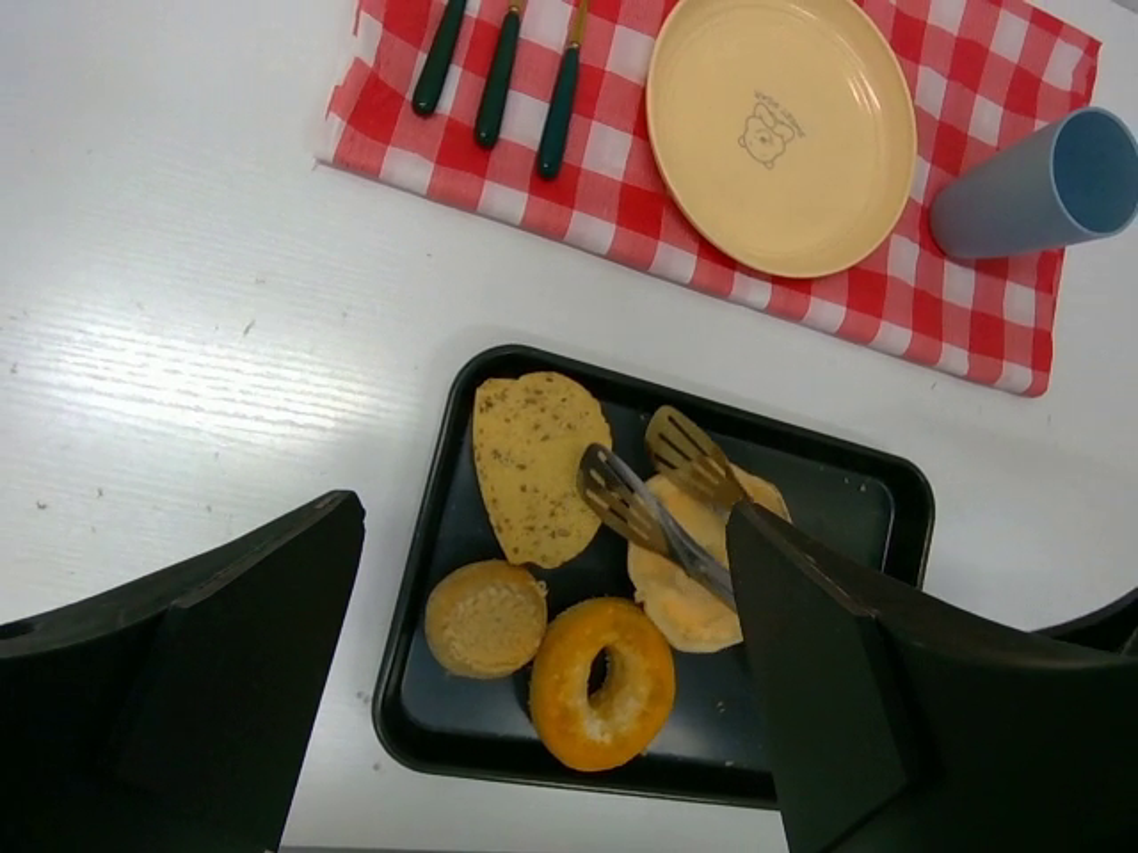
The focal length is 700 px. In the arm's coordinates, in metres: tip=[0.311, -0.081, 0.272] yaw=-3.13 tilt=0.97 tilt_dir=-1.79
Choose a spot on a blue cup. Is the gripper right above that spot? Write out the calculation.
Blue cup: at (1053, 212)
Going straight down, the gripper lands at: (412, 484)
Offset right in the image ≈ 0.359 m
Offset up in the image ≈ 0.163 m
Image right, in the arm's axes = (cos(yaw), sin(yaw)) = (cos(-3.13), sin(-3.13)) = (-1.000, -0.012)
Image up, in the arm's axes = (-sin(yaw), cos(yaw)) = (0.012, -1.000)
Move = offset right × image right + offset up × image up = 0.359 × (-1.000, -0.012) + 0.163 × (0.012, -1.000) = (-0.357, -0.167) m
New position = tip + move = (0.311, -0.081) + (-0.357, -0.167) = (-0.046, -0.248) m
Length of the move = √((-0.357)² + (-0.167)²) = 0.394 m
Lined up (within 0.02 m)? 0.394 ≥ 0.02, so no
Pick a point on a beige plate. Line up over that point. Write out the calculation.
Beige plate: at (779, 105)
Going straight down, the gripper lands at: (412, 484)
Offset right in the image ≈ 0.231 m
Offset up in the image ≈ 0.250 m
Image right, in the arm's axes = (cos(yaw), sin(yaw)) = (cos(-3.13), sin(-3.13)) = (-1.000, -0.012)
Image up, in the arm's axes = (-sin(yaw), cos(yaw)) = (0.012, -1.000)
Move = offset right × image right + offset up × image up = 0.231 × (-1.000, -0.012) + 0.250 × (0.012, -1.000) = (-0.228, -0.253) m
New position = tip + move = (0.311, -0.081) + (-0.228, -0.253) = (0.083, -0.334) m
Length of the move = √((-0.228)² + (-0.253)²) = 0.341 m
Already lined up (within 0.02 m)? 0.341 ≥ 0.02, so no
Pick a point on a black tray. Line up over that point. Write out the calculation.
Black tray: at (859, 498)
Going straight down, the gripper lands at: (412, 484)
Offset right in the image ≈ 0.306 m
Offset up in the image ≈ -0.011 m
Image right, in the arm's axes = (cos(yaw), sin(yaw)) = (cos(-3.13), sin(-3.13)) = (-1.000, -0.012)
Image up, in the arm's axes = (-sin(yaw), cos(yaw)) = (0.012, -1.000)
Move = offset right × image right + offset up × image up = 0.306 × (-1.000, -0.012) + (-0.011) × (0.012, -1.000) = (-0.306, 0.007) m
New position = tip + move = (0.311, -0.081) + (-0.306, 0.007) = (0.005, -0.074) m
Length of the move = √((-0.306)² + 0.007²) = 0.306 m
Already lined up (within 0.02 m)? 0.306 ≥ 0.02, so no
